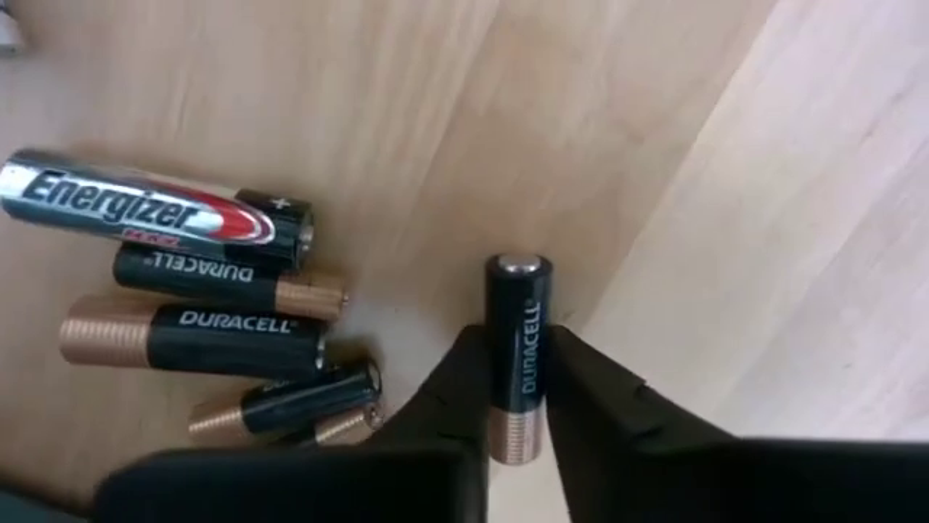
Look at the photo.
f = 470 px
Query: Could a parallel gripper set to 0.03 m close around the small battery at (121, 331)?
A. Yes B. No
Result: A
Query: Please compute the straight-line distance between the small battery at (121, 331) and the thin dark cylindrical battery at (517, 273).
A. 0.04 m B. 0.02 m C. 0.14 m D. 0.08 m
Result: D
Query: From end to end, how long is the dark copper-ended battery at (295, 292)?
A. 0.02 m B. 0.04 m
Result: B
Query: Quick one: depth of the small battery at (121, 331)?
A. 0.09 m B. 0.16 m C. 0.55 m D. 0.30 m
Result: A
